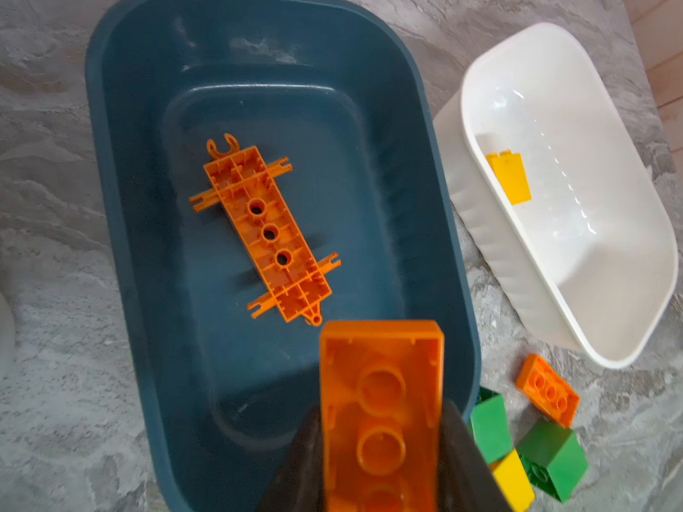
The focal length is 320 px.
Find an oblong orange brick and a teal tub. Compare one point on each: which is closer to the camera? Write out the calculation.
Oblong orange brick: pixel (379, 364), depth ≈ 8.2 cm
Teal tub: pixel (138, 141), depth ≈ 16.0 cm
Comparison: 8.2 < 16.0
Closer: oblong orange brick
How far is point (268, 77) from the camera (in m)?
0.215
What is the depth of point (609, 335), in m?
0.270
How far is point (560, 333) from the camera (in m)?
0.245
